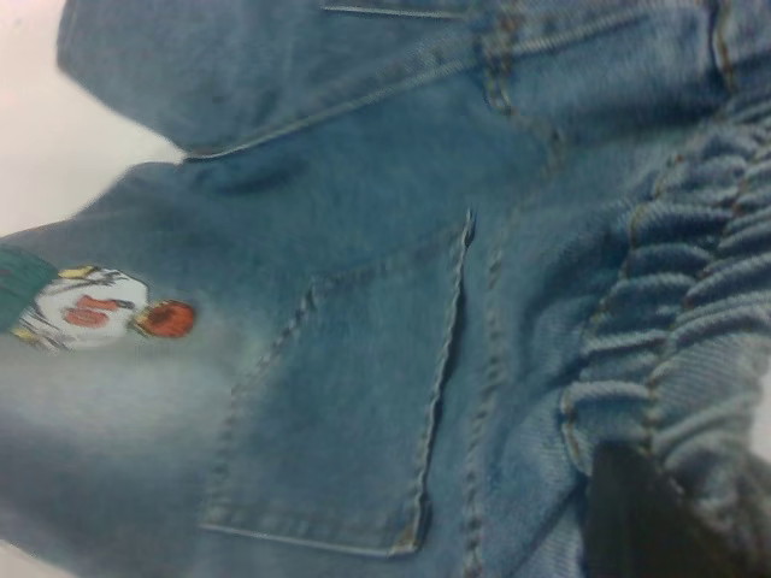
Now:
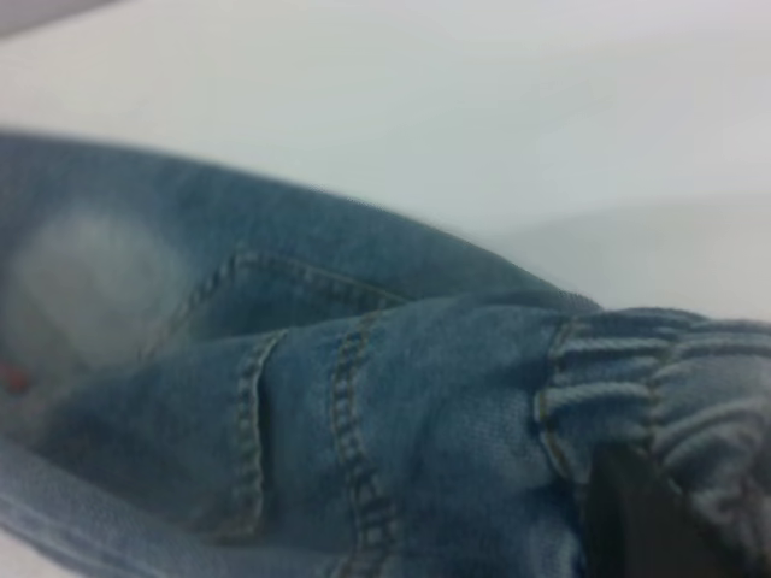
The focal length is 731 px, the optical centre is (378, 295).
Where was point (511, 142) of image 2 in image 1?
out of view
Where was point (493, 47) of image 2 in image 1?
out of view
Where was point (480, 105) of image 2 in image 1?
out of view
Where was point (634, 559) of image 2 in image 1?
on the gripper
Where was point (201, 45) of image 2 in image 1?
out of view
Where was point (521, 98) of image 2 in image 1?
out of view
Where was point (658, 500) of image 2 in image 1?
on the gripper
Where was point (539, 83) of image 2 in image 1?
out of view
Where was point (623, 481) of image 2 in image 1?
on the gripper
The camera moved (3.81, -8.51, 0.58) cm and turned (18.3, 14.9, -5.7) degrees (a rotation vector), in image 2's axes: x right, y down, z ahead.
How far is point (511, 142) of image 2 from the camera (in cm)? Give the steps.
Same point in image 1: out of view, so can't triangulate
Estimated depth ≈ 29.3 cm
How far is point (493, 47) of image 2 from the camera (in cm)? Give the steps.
Same point in image 1: out of view, so can't triangulate
Estimated depth ≈ 31.6 cm
